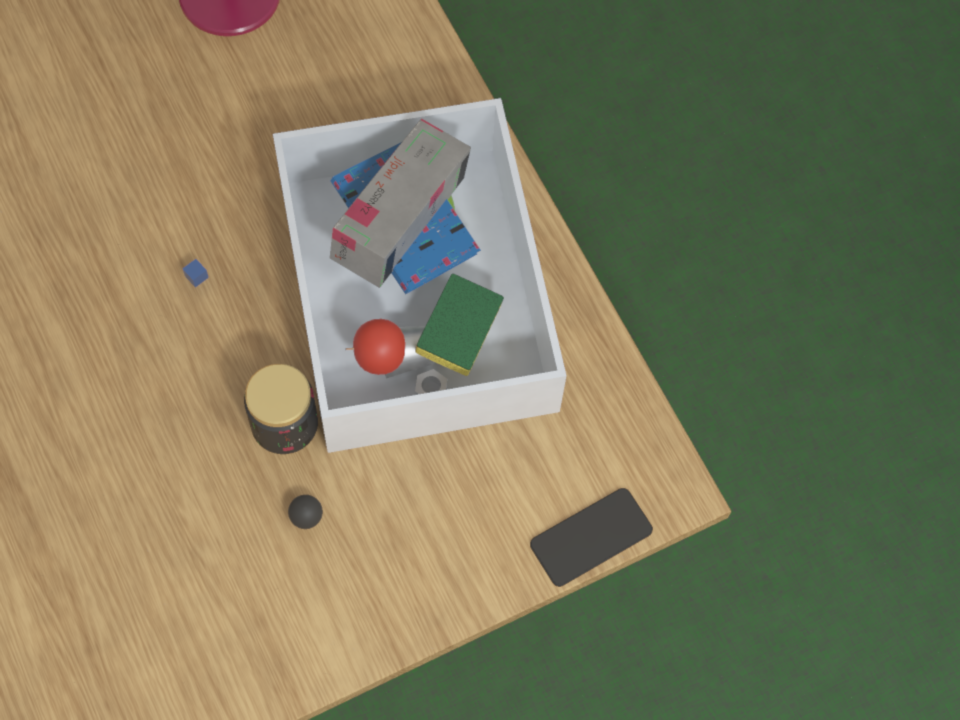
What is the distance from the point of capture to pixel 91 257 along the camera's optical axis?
2.21m

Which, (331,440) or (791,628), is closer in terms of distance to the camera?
(331,440)

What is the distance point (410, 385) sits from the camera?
2150mm

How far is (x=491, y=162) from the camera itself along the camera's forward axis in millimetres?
2283

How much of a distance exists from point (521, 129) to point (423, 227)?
4.113 ft

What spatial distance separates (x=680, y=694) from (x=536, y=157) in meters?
1.09

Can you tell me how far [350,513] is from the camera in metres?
2.08

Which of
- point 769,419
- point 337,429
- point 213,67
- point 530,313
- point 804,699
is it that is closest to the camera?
point 337,429

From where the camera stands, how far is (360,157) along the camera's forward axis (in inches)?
88.07

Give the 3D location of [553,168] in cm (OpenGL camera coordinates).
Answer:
(14.5, 37.8, -330.2)

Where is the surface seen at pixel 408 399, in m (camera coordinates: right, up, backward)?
(-0.086, -0.048, -2.017)

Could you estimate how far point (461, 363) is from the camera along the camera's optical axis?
6.822 ft

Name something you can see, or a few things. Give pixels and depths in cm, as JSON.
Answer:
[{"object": "phone", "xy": [591, 537], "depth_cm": 207.1}, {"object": "jar", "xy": [281, 409], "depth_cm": 202.2}]

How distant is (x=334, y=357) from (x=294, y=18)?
20.81 inches

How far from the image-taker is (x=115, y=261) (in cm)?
221.3

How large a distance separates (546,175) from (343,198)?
1.23 metres

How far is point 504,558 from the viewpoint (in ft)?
6.78

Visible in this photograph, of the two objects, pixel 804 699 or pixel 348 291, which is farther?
pixel 804 699
